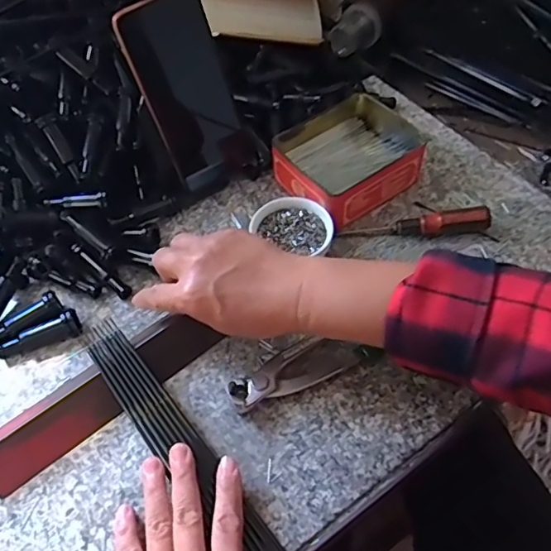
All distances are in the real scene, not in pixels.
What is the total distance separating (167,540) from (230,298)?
0.521 ft

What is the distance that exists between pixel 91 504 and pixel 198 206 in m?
0.28

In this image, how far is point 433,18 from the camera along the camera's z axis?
0.66 metres

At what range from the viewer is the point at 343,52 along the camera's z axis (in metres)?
0.66

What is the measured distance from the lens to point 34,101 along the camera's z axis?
530 mm

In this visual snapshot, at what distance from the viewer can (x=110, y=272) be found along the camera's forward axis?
482mm

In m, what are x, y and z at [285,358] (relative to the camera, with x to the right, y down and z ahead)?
(0.008, 0.065, 0.427)

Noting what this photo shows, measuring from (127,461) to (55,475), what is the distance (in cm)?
5.2

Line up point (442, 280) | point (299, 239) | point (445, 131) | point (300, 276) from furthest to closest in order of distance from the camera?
point (445, 131)
point (299, 239)
point (300, 276)
point (442, 280)

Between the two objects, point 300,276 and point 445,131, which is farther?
point 445,131

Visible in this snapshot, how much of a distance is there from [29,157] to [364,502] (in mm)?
420

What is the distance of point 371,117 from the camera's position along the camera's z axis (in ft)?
1.86

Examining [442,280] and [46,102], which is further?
[46,102]

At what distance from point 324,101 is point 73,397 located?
0.38 m

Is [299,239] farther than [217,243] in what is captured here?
Yes

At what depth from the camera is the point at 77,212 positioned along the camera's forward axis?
490 mm

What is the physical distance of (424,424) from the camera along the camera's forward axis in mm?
403

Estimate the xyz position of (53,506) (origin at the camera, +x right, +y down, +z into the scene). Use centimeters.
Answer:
(-15.5, 16.2, 38.1)

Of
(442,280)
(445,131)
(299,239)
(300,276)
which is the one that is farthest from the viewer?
(445,131)

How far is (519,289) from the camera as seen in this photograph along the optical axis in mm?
325

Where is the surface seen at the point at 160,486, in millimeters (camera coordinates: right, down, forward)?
(-77, 141, 363)

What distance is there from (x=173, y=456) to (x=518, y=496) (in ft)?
1.38

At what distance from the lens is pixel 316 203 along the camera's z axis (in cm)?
49.9
